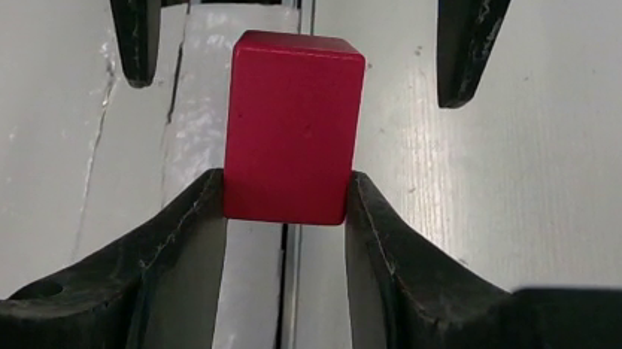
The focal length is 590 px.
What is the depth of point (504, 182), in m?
0.411
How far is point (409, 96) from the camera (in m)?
0.446
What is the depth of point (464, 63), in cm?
14.6
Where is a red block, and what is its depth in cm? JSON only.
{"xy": [297, 84], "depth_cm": 13.5}
